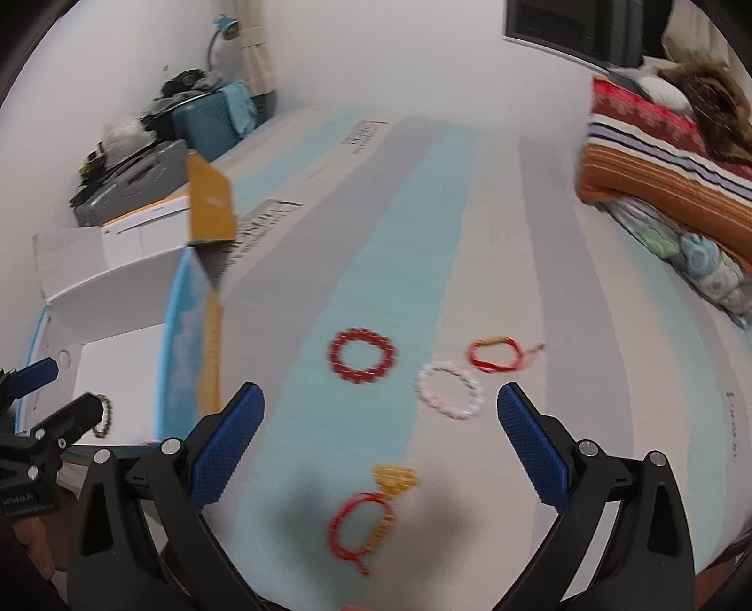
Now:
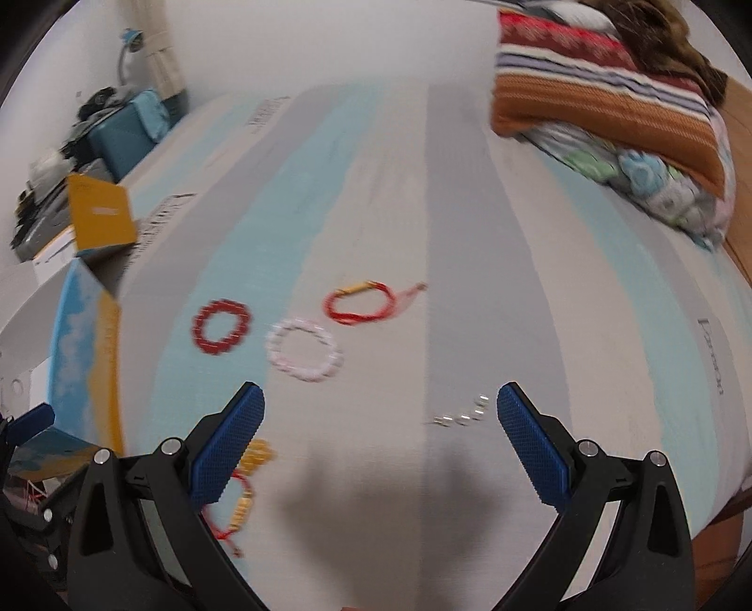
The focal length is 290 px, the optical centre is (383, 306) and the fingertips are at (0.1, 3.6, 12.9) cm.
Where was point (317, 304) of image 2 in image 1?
[460, 350]
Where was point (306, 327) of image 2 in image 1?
[454, 370]
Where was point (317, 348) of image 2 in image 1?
[464, 391]
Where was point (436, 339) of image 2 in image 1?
[552, 392]
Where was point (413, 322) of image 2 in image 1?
[536, 377]
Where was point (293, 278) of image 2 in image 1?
[434, 321]
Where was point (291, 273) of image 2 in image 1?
[430, 315]
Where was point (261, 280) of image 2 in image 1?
[400, 316]
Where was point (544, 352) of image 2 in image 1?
[621, 412]
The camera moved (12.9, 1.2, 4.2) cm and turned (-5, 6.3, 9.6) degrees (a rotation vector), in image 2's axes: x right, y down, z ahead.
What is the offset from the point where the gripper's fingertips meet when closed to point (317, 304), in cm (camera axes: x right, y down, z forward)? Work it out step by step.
Same point in image 1: (460, 350)
Lens distortion: small
Without the rotation = (460, 350) rotated by (5, -6.3, -9.6) degrees = (430, 313)
Disparity in x = 430 - 317 = 113 px
Pixels from centre = 430 - 383 = 47 px
Depth = (focal length × move right - pixels from centre × move ahead) / disparity = (290 × 12.9 - 47 × 4.2) / 113 = (3741 - 197.4) / 113 = 3543.6 / 113 = 31.4 cm
Right of the camera = (x - centre x) × depth / focal length = (317 - 383) × 31.4 / 290 = -7.1 cm
Down from the camera = (y - centre y) × depth / focal length = (304 - 306) × 31.4 / 290 = -0.2 cm
From the fingertips = (right, down, depth) - fingertips = (-7.1, -0.2, 31.4) - (0.1, 3.6, 12.9) = (-7.2, -3.8, 18.5) cm
Would closing now pinch that exact spot? no
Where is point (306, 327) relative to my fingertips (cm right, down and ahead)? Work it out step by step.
Same point in image 1: (454, 370)
Lens distortion: small
Without the rotation = (454, 370) rotated by (5, -6.3, -9.6) degrees = (428, 333)
Disparity in x = 428 - 306 = 122 px
Pixels from centre = 428 - 383 = 45 px
Depth = (focal length × move right - pixels from centre × move ahead) / disparity = (290 × 12.9 - 45 × 4.2) / 122 = (3741 - 189) / 122 = 3552 / 122 = 29.1 cm
Right of the camera ≈ -7.9 cm
Down from the camera ≈ 2.1 cm
From the fingertips = (right, down, depth) - fingertips = (-7.9, 2.1, 29.1) - (0.1, 3.6, 12.9) = (-8.0, -1.5, 16.2) cm
Would closing now pinch that exact spot? no
